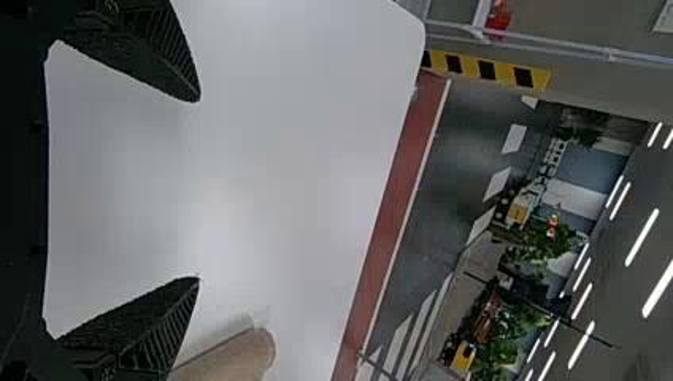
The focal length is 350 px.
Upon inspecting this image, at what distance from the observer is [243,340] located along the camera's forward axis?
0.379 meters

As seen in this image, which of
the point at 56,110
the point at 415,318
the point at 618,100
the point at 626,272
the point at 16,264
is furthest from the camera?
the point at 626,272

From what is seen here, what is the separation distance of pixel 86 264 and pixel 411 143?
2.651 meters

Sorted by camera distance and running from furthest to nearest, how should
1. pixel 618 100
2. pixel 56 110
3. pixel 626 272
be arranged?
pixel 626 272 > pixel 618 100 > pixel 56 110

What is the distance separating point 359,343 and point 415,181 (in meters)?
1.710

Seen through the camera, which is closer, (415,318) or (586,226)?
(415,318)

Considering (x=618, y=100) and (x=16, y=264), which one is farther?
(x=618, y=100)

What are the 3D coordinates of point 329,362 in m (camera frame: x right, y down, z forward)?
(-0.014, 0.338, 0.666)

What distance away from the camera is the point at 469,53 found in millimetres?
1903

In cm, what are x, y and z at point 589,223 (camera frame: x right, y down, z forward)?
(756.3, 101.4, 1017.7)

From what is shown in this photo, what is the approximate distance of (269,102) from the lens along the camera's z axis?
0.309 m

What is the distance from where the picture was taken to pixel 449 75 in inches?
88.95

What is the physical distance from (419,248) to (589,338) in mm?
5316

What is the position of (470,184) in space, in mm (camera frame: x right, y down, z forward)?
(1904, -60, 4880)

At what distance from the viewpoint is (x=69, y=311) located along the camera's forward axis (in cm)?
23.3

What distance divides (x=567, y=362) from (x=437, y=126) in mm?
6994

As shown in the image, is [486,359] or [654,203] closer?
[654,203]

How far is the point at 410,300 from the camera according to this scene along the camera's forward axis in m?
4.399

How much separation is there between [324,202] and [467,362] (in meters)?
8.946

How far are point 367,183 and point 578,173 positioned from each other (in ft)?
40.448

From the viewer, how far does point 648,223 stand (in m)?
6.729

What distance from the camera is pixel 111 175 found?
0.223 metres

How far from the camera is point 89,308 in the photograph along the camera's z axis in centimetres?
24.3
